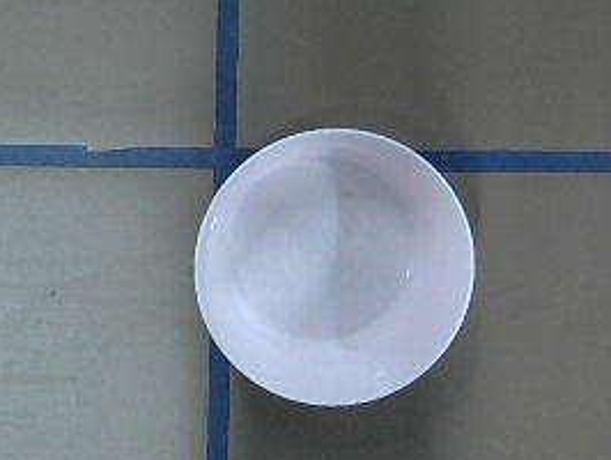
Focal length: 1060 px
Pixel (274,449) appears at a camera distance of 518 millimetres.
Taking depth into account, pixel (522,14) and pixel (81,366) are 262 millimetres apart.
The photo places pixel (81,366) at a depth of 500 millimetres.
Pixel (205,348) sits 505 millimetres from the camera.
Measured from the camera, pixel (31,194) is 483 millimetres away.
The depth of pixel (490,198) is 509 millimetres.
